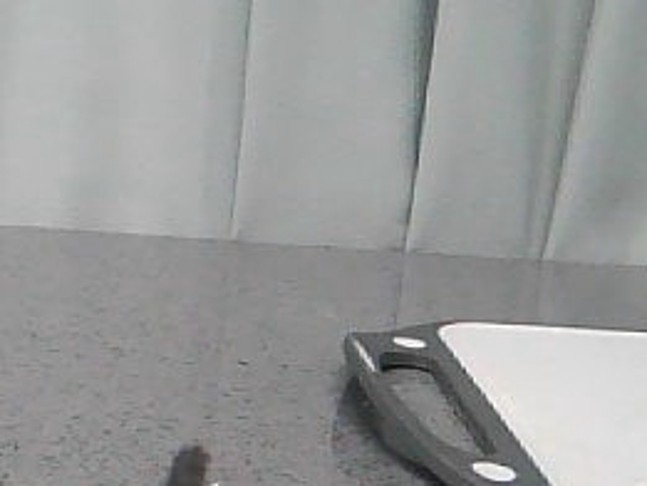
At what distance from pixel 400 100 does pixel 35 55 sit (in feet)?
0.752

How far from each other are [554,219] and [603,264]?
46mm

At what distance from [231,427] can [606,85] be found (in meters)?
0.427

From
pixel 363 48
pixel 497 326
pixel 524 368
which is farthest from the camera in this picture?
pixel 363 48

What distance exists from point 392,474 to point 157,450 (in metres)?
0.086

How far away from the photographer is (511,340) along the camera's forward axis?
0.607m

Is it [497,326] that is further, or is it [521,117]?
[521,117]

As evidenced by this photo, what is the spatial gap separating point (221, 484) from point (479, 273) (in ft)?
1.242

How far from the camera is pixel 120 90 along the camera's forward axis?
75.7cm

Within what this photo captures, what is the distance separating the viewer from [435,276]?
2.476 feet

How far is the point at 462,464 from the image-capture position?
0.436 m

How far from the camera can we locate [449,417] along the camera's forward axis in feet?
1.652

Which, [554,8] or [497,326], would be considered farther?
[554,8]

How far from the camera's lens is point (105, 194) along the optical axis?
0.776 metres

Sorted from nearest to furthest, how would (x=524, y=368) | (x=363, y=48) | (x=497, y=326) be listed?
(x=524, y=368) → (x=497, y=326) → (x=363, y=48)

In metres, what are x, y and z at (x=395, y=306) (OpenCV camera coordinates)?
(0.039, 0.035, 0.674)

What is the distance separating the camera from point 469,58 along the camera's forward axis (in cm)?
78.1

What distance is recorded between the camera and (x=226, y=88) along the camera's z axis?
765mm

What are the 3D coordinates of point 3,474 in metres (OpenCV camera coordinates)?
(-0.109, 0.079, 0.402)

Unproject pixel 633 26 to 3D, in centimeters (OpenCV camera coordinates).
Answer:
(18.7, -13.2, 79.4)

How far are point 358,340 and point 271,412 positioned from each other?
8.0cm

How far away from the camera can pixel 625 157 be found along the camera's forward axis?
819 mm
